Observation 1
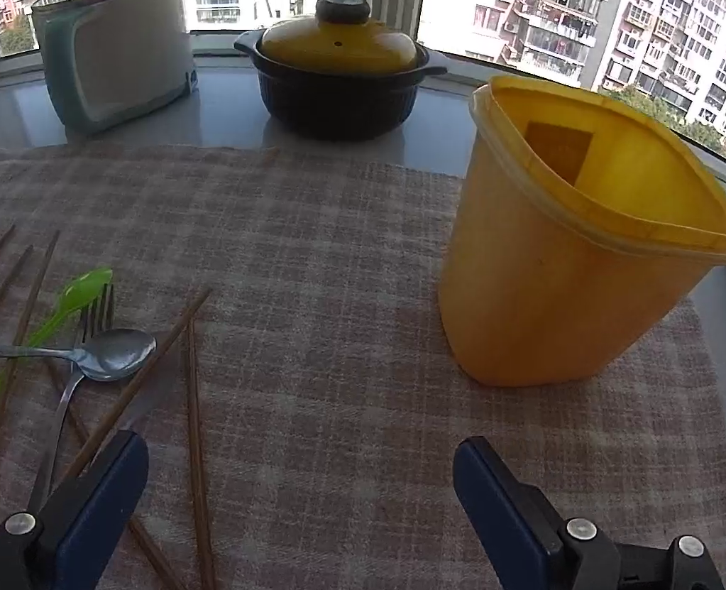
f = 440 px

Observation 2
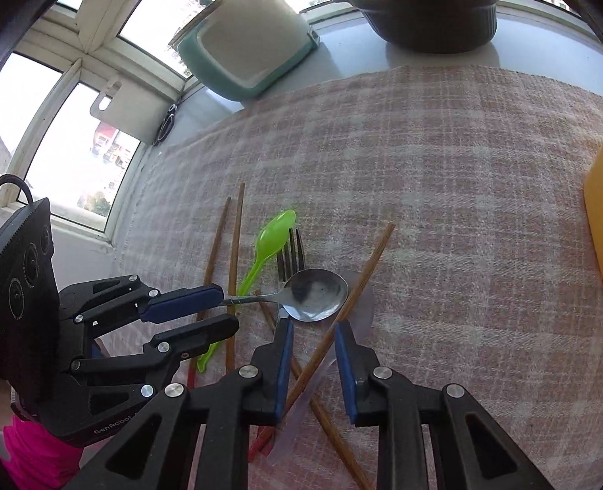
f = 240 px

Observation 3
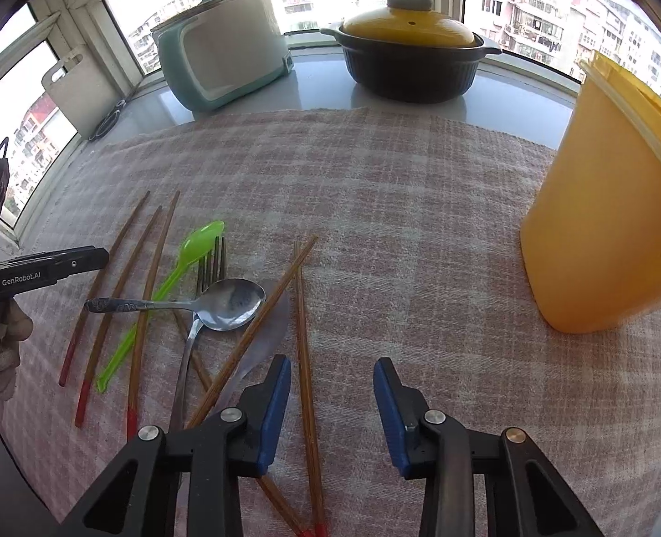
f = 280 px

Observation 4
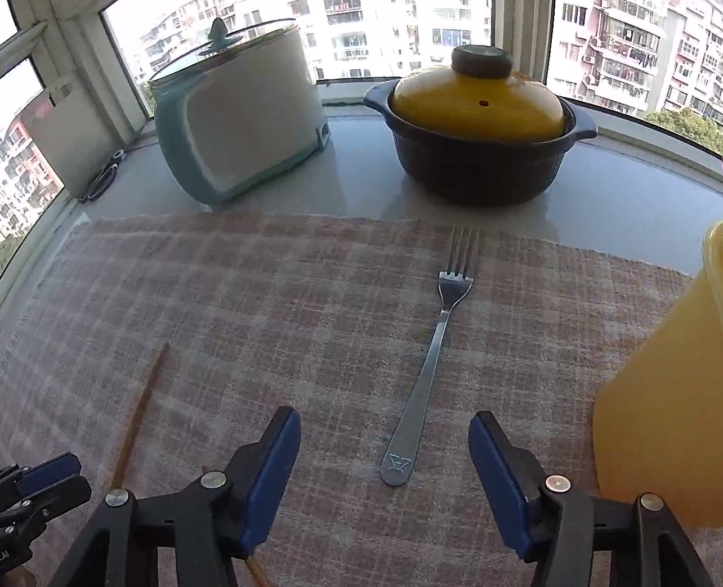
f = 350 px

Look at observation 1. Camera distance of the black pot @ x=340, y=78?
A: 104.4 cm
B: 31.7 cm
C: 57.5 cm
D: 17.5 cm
B
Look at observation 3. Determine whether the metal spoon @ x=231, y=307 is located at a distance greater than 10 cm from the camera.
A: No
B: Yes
B
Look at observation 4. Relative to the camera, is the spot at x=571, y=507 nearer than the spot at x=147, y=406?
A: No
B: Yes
B
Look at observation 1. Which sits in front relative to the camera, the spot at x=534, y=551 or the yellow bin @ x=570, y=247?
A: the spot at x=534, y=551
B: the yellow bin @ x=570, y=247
A
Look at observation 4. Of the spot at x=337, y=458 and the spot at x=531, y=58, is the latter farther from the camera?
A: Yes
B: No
A
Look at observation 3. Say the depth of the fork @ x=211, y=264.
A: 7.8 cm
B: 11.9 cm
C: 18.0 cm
C
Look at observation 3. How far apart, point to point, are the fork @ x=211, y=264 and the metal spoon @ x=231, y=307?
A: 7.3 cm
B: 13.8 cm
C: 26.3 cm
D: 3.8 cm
D
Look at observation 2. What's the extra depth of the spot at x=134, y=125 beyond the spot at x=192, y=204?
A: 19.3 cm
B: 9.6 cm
A
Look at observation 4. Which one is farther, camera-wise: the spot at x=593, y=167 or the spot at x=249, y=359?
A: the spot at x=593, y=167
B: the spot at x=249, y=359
A
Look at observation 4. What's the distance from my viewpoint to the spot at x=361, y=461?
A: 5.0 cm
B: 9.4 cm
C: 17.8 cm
C
